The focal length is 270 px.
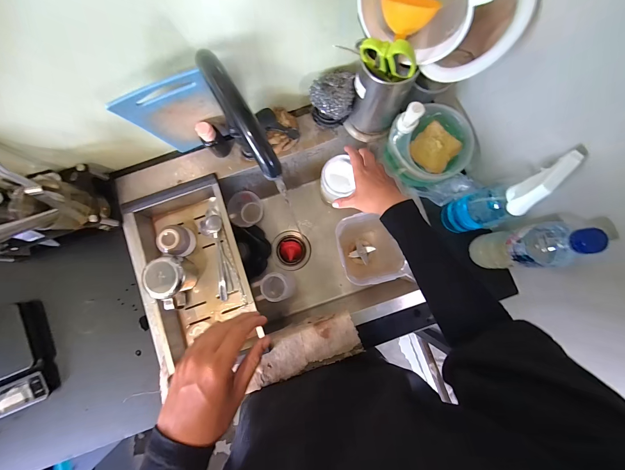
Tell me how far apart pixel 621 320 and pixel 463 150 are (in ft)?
1.095

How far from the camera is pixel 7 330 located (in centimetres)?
58.3

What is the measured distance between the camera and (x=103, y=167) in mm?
547

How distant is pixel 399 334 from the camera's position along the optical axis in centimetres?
53.6

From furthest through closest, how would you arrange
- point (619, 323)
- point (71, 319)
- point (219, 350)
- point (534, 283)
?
point (71, 319) → point (534, 283) → point (619, 323) → point (219, 350)

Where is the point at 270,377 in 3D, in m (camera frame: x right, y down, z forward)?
(-0.081, 0.278, 0.532)

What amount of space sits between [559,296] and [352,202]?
37.7 centimetres

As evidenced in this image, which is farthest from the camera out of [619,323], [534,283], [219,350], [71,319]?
[71,319]

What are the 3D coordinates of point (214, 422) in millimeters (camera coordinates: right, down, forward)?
(-98, 186, 271)

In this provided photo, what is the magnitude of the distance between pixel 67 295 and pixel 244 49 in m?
0.600

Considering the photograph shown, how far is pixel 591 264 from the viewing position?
386 millimetres

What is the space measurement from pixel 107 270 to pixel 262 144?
1.740 ft

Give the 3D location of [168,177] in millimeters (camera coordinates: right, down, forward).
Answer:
(-307, -122, 580)

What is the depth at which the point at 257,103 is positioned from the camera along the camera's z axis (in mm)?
525

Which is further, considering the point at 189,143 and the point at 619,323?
the point at 189,143

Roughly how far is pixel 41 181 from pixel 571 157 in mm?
782

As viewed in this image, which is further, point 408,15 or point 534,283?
point 534,283

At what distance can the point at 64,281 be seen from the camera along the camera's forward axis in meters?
0.578

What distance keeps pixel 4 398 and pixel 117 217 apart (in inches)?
15.76

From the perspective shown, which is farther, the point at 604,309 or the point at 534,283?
the point at 534,283

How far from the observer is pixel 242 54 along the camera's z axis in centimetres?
40.0

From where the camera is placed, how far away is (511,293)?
54.8 centimetres

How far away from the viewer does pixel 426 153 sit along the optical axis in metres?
0.519
